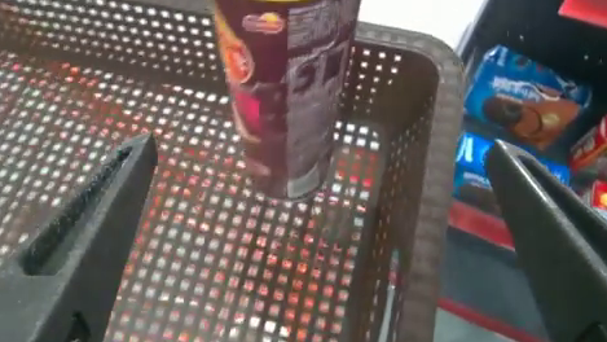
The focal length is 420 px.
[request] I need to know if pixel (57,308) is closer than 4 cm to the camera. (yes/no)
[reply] No
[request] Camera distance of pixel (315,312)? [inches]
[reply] Approx. 11.6 in
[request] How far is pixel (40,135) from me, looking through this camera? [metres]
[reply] Approx. 0.347 m
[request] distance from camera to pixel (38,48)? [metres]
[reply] Approx. 0.376 m
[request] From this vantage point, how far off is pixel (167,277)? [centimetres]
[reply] Approx. 30.2 cm
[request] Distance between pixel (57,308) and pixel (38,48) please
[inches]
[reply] Approx. 15.3 in
